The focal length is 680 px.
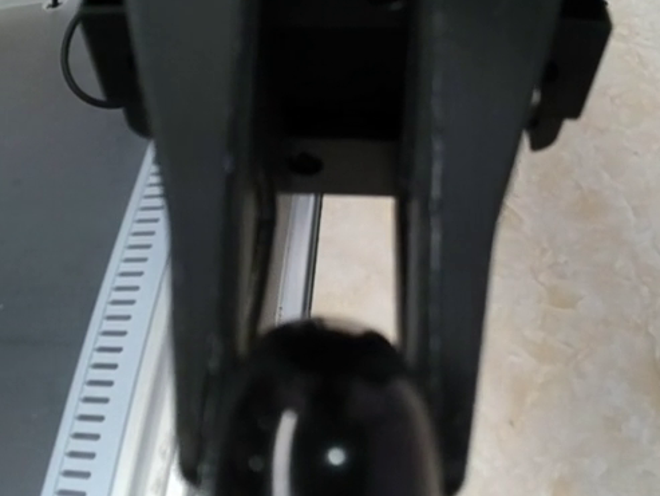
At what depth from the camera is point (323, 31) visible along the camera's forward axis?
0.118 metres

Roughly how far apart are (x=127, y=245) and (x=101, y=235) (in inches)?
1.00

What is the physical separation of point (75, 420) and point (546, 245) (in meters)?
0.287

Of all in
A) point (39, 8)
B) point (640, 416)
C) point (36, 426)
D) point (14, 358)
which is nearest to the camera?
point (640, 416)

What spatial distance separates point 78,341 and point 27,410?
5.1 cm

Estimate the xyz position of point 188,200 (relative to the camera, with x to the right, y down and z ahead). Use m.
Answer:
(-0.018, -0.006, 0.088)

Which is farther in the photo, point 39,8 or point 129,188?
point 39,8

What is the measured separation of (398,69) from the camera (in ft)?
0.408

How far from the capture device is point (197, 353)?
0.083 meters

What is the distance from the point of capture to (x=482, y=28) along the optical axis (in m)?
0.091

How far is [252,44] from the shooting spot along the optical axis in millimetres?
93

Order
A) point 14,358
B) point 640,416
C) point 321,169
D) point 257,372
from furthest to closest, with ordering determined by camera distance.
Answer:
point 14,358, point 640,416, point 321,169, point 257,372

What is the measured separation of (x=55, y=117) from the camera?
1.747 ft

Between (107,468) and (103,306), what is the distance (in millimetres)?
106

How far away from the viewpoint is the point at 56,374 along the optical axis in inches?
14.93

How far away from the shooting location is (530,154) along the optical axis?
440mm

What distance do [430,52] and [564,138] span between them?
0.385 metres

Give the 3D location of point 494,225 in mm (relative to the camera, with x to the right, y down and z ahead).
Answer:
(21, -3, 86)

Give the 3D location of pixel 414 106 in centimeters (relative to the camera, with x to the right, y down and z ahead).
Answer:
(1.2, -1.9, 9.2)

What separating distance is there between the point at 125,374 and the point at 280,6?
30.7cm

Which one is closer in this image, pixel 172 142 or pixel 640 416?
pixel 172 142

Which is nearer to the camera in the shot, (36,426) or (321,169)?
(321,169)

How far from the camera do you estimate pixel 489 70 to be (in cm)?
9.0
